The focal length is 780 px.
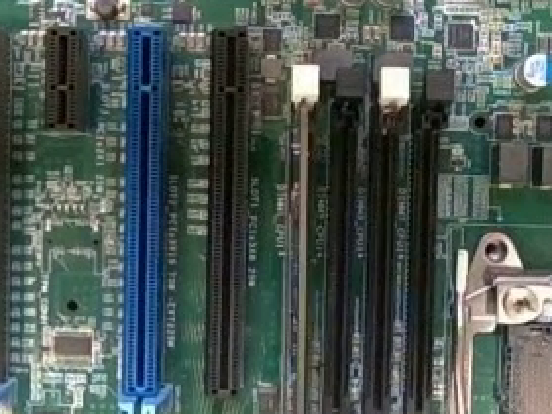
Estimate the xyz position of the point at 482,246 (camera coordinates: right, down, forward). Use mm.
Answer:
(52, 10, 197)

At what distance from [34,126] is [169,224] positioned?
4.3 centimetres

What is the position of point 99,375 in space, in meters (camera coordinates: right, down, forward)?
(-0.046, 0.044, 0.198)

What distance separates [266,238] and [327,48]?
5.1cm

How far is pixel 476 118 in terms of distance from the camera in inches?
7.77

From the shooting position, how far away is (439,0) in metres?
0.197

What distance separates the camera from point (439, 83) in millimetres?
178

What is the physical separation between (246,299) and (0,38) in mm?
90

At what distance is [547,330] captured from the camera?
19.7cm

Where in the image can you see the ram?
(301, 314)

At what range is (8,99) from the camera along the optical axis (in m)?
0.194

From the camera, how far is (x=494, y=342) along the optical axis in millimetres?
198

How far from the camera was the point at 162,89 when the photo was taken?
0.188 meters

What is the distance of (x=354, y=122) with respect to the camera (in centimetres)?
18.9

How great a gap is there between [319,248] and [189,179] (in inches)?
1.47
